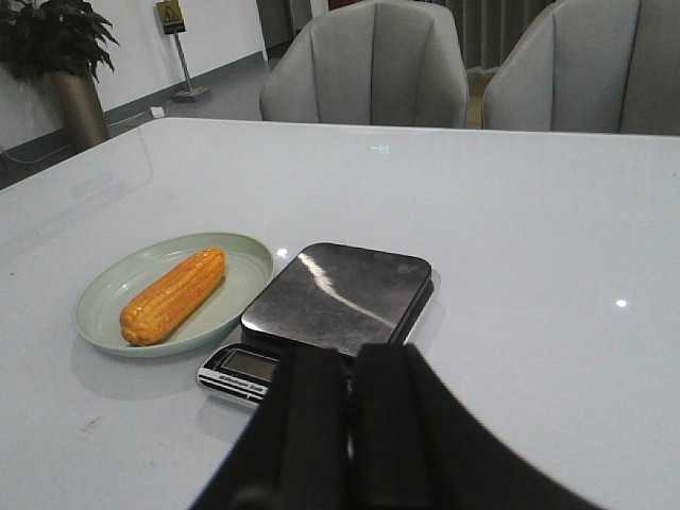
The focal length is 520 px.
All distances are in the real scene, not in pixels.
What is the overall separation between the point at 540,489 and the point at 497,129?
1063 millimetres

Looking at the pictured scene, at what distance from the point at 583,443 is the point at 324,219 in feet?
1.307

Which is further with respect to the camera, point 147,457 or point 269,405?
point 147,457

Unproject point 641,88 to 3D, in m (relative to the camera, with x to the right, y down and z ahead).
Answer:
(0.574, -0.290, 0.995)

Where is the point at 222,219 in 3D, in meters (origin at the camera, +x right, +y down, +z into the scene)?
(-0.153, -0.031, 0.702)

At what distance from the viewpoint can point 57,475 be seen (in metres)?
0.378

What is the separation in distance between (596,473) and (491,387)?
3.49 inches

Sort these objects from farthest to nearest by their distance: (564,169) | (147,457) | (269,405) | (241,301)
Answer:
(564,169) → (241,301) → (147,457) → (269,405)

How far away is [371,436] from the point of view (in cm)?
8.4

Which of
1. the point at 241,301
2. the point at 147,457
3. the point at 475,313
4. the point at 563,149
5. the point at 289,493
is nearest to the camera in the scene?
the point at 289,493

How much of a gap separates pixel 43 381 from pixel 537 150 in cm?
67.8

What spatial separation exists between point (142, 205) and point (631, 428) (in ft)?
2.181

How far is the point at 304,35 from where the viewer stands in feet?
4.064

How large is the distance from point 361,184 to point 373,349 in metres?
0.643

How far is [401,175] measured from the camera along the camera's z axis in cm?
75.2

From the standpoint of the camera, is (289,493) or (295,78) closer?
(289,493)

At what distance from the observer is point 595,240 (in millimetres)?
547

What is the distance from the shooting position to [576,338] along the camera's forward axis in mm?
430

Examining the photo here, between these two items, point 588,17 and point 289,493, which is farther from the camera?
point 588,17

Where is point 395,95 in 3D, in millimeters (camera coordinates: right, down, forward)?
(135, -338, 1202)

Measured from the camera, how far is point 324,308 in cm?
44.3

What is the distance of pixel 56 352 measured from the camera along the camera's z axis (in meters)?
0.500

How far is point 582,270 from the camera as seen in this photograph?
0.507 m
